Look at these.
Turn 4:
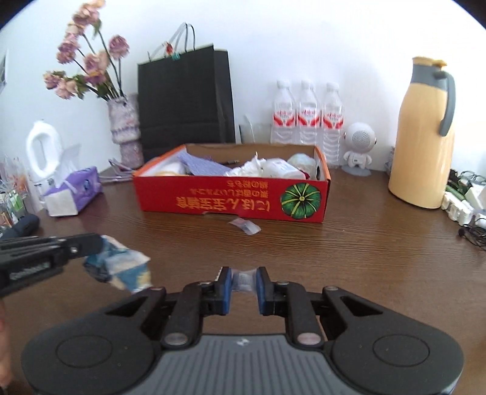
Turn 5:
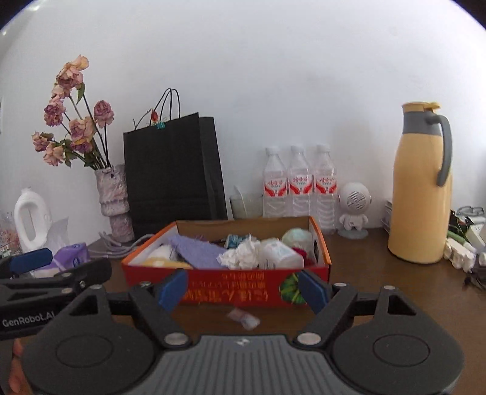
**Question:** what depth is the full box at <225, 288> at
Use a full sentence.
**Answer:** Looking through the camera, the full box at <225, 288> is about 12.1 inches away.

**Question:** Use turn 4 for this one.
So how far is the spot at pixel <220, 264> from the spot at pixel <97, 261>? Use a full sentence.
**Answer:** As the crow flies, the spot at pixel <220, 264> to the spot at pixel <97, 261> is 5.6 inches.

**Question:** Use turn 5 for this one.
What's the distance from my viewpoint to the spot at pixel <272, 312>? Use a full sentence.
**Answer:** The spot at pixel <272, 312> is at a depth of 11.8 inches.

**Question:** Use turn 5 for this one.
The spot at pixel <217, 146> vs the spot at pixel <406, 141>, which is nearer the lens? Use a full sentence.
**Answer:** For the spot at pixel <217, 146> versus the spot at pixel <406, 141>, closer to the camera is the spot at pixel <406, 141>.

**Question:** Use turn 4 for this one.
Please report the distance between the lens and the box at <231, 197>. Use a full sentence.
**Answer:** From the lens, the box at <231, 197> is about 13.3 inches away.

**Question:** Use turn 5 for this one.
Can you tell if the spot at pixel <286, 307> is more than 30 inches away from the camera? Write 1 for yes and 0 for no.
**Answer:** 0

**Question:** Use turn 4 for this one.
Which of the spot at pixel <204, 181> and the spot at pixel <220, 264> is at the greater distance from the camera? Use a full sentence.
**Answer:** Between the spot at pixel <204, 181> and the spot at pixel <220, 264>, the greater distance from the camera belongs to the spot at pixel <204, 181>.

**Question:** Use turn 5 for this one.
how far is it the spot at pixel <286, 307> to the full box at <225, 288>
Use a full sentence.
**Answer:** The full box at <225, 288> lies at a distance from the spot at pixel <286, 307> of about 3.7 inches.

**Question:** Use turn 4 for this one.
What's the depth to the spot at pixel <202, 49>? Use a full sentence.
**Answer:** The z-distance from the camera to the spot at pixel <202, 49> is 16.5 inches.

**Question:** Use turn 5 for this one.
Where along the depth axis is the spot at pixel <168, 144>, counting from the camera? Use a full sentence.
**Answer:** The spot at pixel <168, 144> has a depth from the camera of 20.1 inches.

